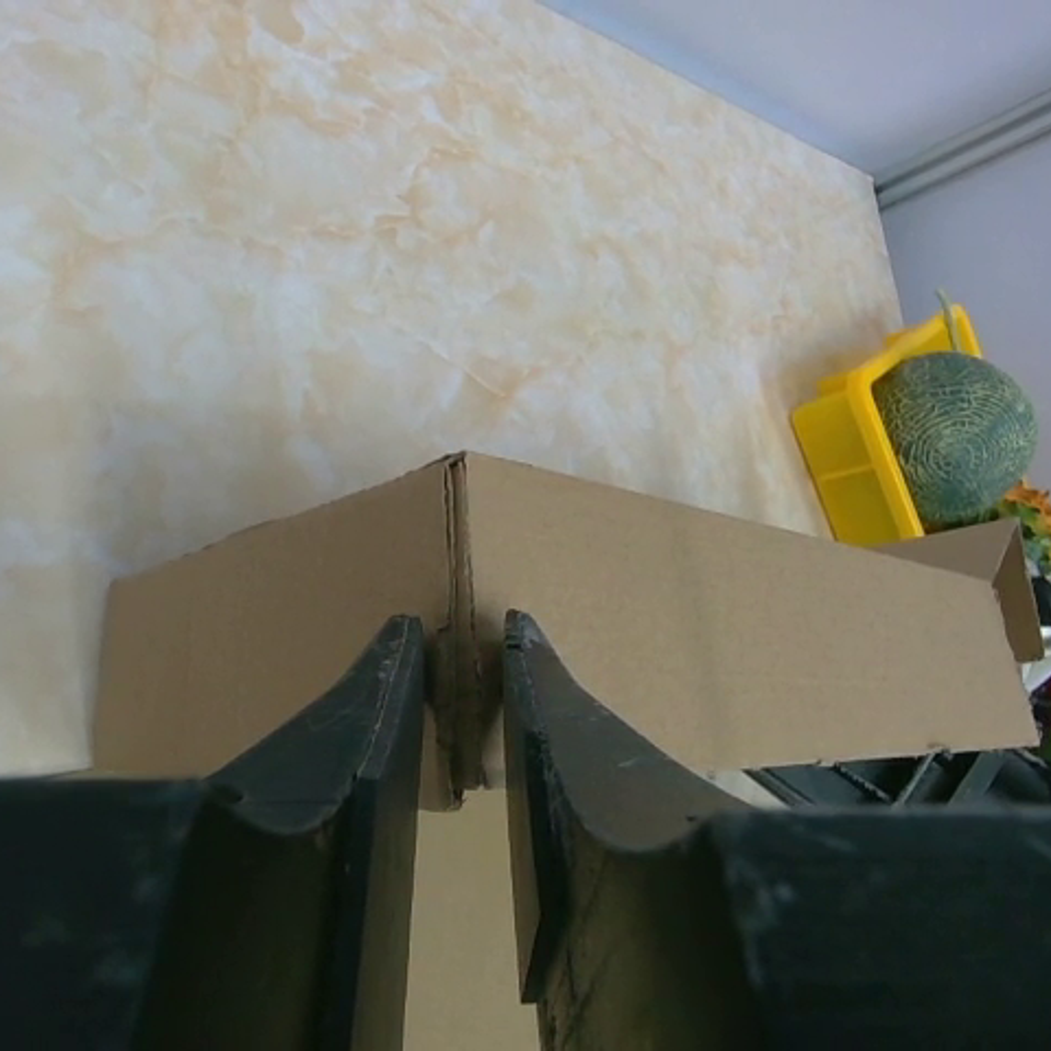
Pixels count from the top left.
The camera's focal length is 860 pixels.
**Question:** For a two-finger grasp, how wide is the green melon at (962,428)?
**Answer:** approx. 0.090 meters

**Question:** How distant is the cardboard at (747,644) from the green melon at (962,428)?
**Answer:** approx. 0.455 meters

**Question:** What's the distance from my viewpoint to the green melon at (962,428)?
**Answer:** approx. 0.555 meters

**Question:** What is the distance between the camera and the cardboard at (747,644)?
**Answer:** approx. 0.197 meters

